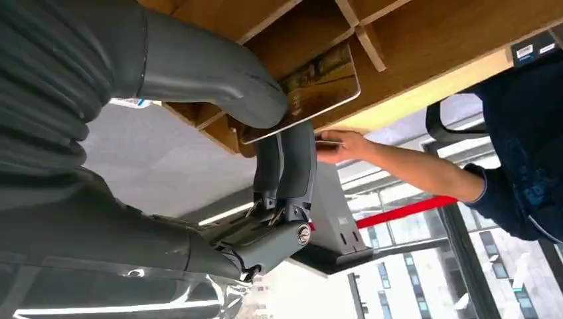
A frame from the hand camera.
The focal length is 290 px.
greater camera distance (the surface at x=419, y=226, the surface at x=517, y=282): surface at x=419, y=226
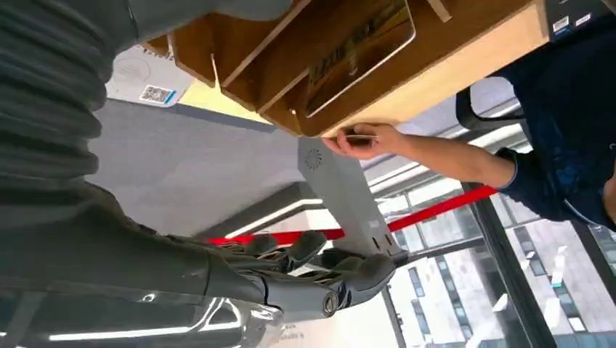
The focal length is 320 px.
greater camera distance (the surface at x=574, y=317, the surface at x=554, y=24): surface at x=574, y=317
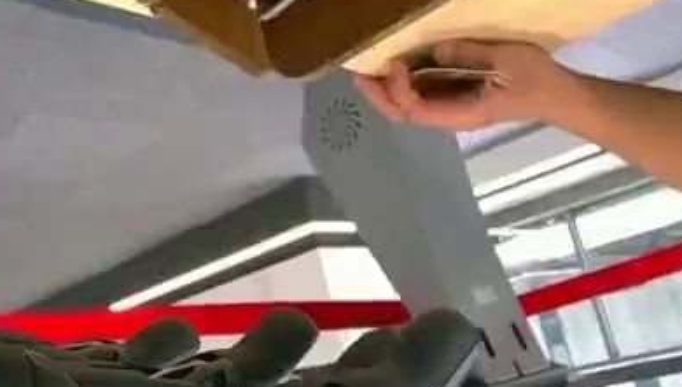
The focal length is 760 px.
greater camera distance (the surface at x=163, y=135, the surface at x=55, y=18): surface at x=163, y=135
